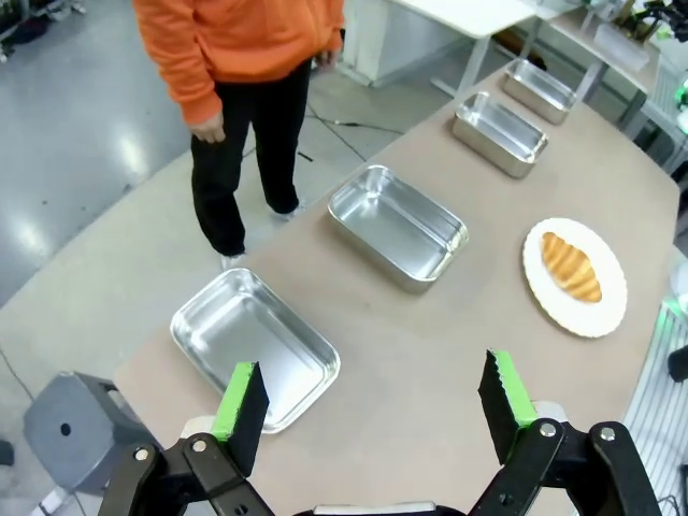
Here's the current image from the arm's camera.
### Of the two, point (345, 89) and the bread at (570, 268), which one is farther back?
point (345, 89)

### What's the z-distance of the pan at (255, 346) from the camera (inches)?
18.6

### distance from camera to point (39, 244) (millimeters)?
1465

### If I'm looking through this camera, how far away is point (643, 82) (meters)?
1.134

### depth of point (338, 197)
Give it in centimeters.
54.6

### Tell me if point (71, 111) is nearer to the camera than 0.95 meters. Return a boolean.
False

